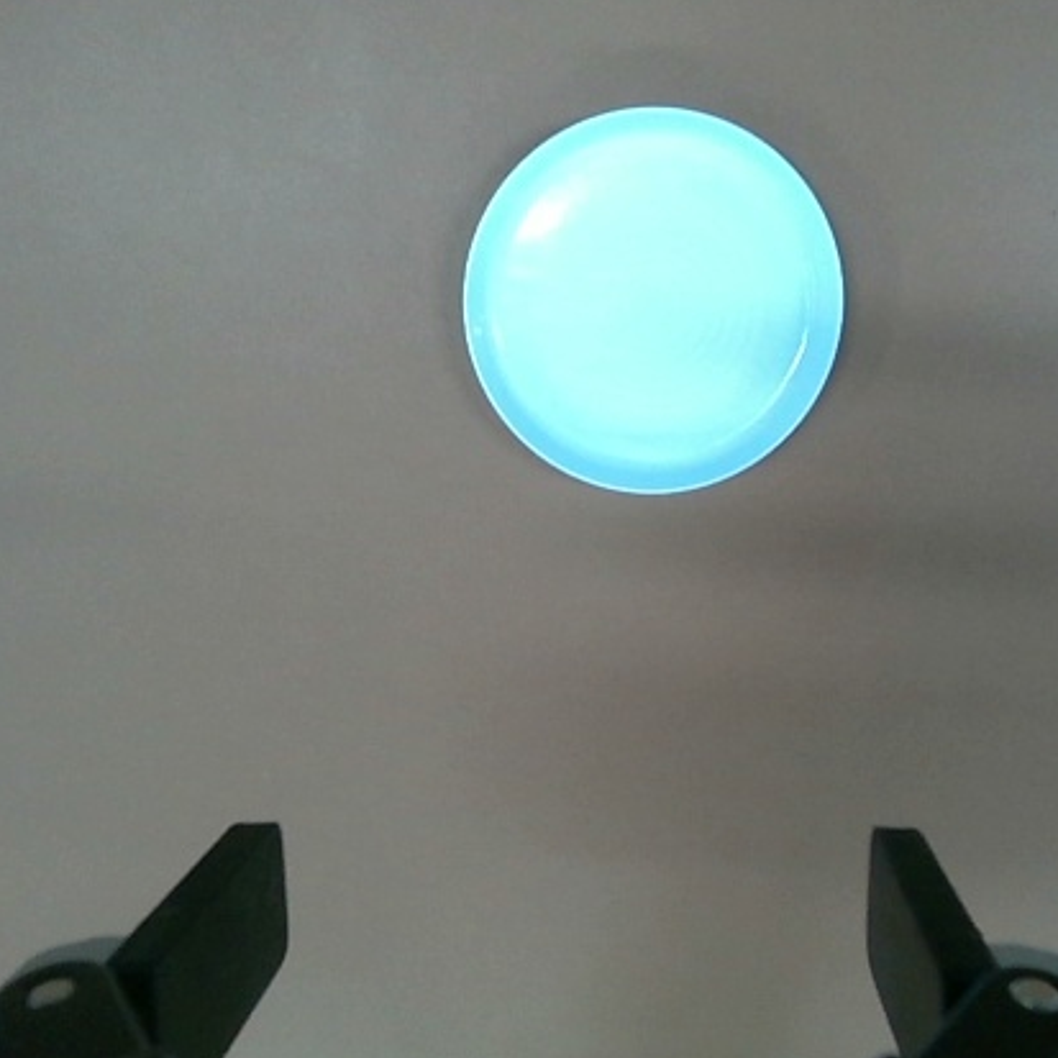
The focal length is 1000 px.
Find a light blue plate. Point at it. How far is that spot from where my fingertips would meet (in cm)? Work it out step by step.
Where the fingertips would meet: at (576, 883), depth ≈ 16.4 cm
Light blue plate: at (657, 265), depth ≈ 49.1 cm
Forward = object depth − fingertip depth = 49.1 − 16.4 = 32.7 cm
Right of the fingertips ≈ 2.0 cm
Down from the fingertips ≈ -18.2 cm
Distance = √(forward² + right² + down²) = √(32.7² + 2.0² + (-18.2)²) = 37.5 cm
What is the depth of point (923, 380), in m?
0.514
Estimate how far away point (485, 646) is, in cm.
54.6
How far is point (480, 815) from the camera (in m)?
0.572
